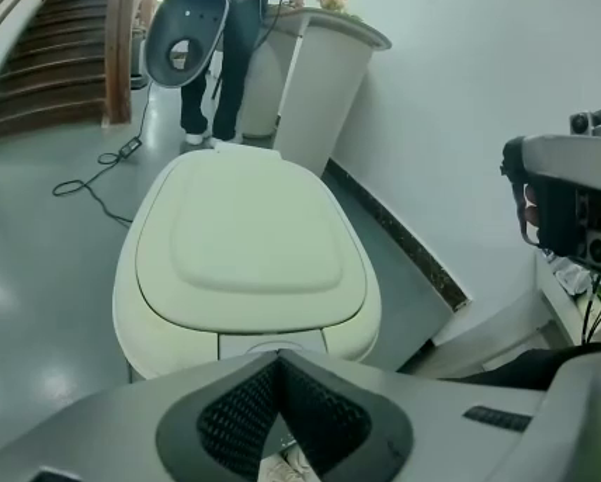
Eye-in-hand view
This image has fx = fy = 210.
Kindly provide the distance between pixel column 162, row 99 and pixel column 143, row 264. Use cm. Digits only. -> 244.1
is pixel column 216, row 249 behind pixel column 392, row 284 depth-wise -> no
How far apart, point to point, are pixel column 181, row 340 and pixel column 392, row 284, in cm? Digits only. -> 85.9
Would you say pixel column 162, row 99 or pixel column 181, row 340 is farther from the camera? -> pixel column 162, row 99
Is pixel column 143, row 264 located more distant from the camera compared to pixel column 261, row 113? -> no
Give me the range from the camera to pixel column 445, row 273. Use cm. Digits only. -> 84.2
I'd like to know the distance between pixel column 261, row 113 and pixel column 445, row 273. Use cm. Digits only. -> 142.4
